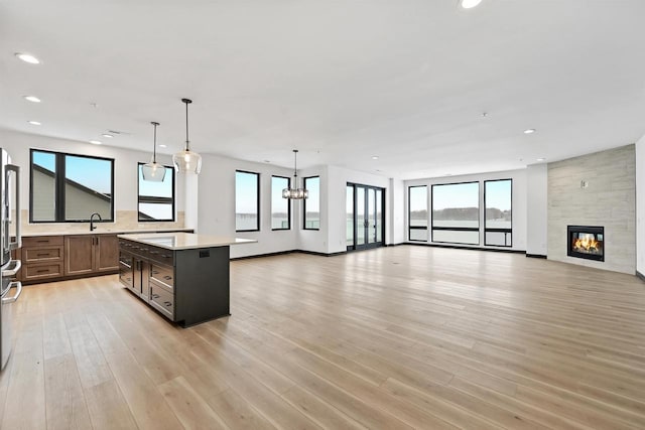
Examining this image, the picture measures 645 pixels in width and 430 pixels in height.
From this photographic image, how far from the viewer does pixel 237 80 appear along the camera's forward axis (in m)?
3.23

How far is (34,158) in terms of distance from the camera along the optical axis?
562cm

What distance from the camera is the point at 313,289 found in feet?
16.0

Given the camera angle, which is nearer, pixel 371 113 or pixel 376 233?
pixel 371 113

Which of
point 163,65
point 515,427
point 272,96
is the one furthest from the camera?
point 272,96

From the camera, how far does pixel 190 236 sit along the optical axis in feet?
14.7

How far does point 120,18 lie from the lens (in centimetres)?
222

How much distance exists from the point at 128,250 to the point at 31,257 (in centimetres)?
205

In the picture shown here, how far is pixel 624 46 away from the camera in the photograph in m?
2.55

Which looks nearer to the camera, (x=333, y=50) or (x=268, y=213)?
(x=333, y=50)

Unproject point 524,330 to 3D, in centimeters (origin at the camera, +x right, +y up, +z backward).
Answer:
(220, -126, -313)

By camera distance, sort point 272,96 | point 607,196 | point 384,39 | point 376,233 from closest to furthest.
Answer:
1. point 384,39
2. point 272,96
3. point 607,196
4. point 376,233

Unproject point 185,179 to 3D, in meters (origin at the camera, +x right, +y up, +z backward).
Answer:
(-3.52, 0.91, -7.40)

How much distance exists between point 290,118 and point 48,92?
3.04m

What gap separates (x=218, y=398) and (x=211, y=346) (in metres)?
0.85

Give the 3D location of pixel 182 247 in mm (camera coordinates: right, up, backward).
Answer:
(-1536, -355, -3162)

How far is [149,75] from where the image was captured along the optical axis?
10.2 feet

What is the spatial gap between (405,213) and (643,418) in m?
10.7

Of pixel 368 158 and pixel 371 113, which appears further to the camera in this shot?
pixel 368 158

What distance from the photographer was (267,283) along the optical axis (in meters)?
5.30

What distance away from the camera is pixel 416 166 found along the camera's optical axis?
8.88 metres

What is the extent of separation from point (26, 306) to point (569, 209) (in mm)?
11248

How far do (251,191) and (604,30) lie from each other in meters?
7.63
